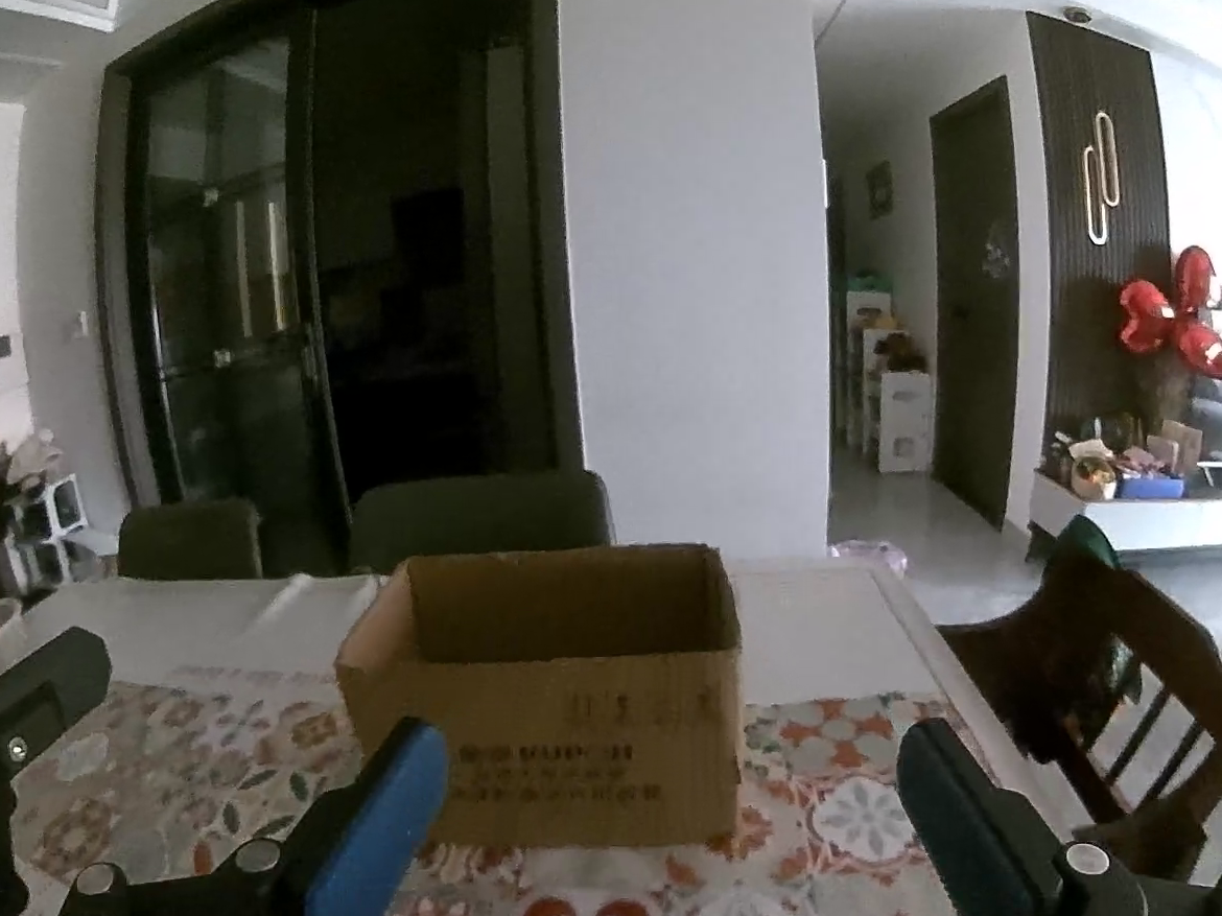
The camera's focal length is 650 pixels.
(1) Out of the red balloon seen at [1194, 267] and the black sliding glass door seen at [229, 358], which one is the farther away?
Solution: red balloon
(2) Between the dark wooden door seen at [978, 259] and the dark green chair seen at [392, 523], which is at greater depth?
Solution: dark wooden door
